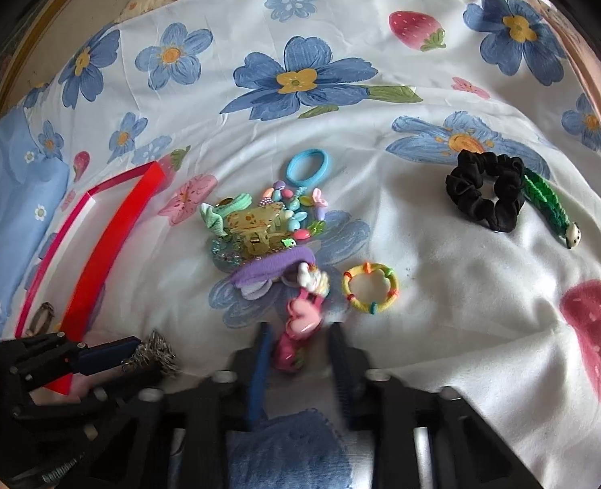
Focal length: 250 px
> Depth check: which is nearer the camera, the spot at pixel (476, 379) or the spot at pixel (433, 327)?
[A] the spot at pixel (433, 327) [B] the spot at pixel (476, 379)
B
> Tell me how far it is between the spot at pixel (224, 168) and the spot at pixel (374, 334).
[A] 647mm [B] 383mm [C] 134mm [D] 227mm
D
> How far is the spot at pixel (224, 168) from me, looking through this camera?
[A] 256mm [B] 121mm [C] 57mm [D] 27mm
A
